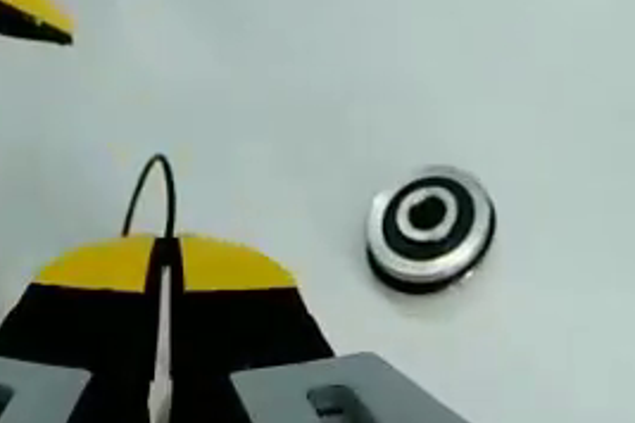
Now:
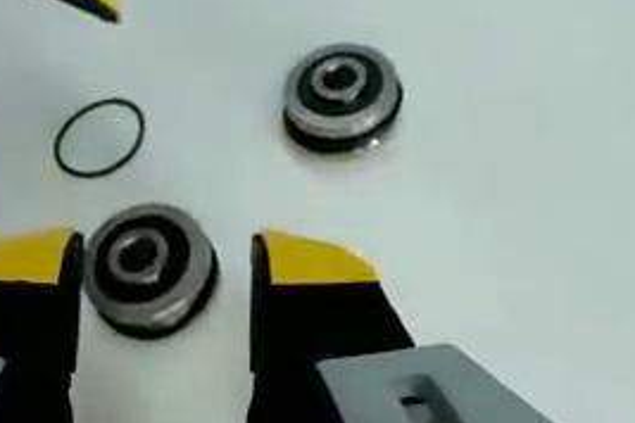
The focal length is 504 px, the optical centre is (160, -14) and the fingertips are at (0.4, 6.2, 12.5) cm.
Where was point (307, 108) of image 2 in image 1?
[396, 252]
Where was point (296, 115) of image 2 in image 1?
[382, 260]
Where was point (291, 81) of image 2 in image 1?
[371, 218]
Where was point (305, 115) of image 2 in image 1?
[394, 260]
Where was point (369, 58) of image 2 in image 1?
[456, 182]
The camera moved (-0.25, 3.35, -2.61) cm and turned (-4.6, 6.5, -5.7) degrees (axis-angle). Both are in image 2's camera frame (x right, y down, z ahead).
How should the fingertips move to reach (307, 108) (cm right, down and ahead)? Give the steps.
Match in image 1: (396, 252)
Lens distortion: too large to triangulate
Depth ~ 16.5 cm
Right of the camera ~ 5.1 cm
Down from the camera ~ 4.2 cm
Offset = (right, down, depth) - fingertips = (5.1, 4.2, 16.5) - (0.4, 6.2, 12.5) = (4.7, -2.0, 4.0) cm
Between the fingers? no
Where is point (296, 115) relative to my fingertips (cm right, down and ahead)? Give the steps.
Match in image 1: (382, 260)
Lens distortion: too large to triangulate
Depth ~ 16.4 cm
Right of the camera ~ 4.7 cm
Down from the camera ~ 4.4 cm
Offset = (right, down, depth) - fingertips = (4.7, 4.4, 16.4) - (0.4, 6.2, 12.5) = (4.3, -1.8, 3.9) cm
Between the fingers? no
